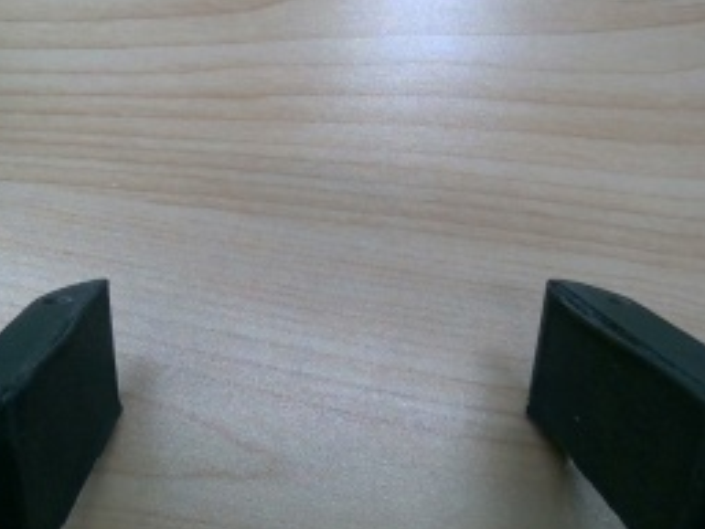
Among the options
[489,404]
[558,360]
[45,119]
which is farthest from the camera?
[45,119]

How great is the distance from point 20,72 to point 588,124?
0.135 meters

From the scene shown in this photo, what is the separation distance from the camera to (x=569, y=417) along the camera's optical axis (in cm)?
8.4

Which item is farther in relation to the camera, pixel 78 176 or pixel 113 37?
pixel 113 37

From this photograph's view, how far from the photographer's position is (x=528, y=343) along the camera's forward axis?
0.375ft

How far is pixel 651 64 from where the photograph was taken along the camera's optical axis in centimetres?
15.8

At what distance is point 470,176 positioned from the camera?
0.439 feet

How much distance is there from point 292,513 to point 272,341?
30mm

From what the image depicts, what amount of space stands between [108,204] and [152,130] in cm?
2.2

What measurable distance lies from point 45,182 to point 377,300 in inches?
2.96

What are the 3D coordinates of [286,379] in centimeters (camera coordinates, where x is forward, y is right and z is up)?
(10.5, -1.2, -2.1)

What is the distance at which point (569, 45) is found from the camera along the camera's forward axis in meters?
0.159

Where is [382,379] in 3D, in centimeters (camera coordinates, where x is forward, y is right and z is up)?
(10.7, 0.5, -2.1)

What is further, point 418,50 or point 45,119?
point 418,50

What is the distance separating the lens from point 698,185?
5.44 inches

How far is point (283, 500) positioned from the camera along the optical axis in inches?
3.73

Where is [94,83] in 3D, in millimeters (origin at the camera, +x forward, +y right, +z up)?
(138, -62, 44)

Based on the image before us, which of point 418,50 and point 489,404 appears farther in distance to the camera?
point 418,50

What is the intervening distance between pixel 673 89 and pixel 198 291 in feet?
0.403

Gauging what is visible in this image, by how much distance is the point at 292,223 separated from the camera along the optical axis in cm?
12.3

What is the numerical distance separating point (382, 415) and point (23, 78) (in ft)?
0.381

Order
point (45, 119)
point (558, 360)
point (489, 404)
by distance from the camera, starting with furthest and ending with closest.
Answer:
point (45, 119), point (489, 404), point (558, 360)

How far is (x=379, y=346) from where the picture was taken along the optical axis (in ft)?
0.363
